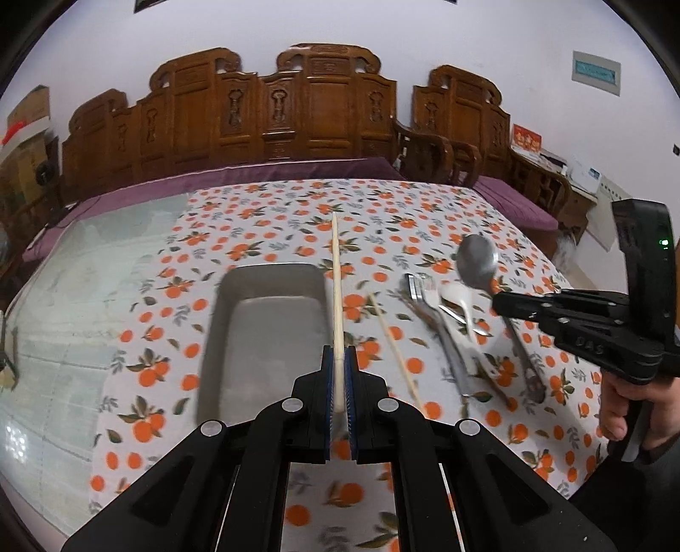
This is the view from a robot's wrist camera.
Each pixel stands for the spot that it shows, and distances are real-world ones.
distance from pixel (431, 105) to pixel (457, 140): 25.7 cm
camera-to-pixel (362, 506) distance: 16.5 cm
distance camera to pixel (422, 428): 6.1 cm
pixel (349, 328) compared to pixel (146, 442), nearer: Pixel (146, 442)
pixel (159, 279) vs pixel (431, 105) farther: Pixel (431, 105)
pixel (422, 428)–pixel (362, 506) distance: 18.1 cm
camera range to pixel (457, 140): 121.7 cm
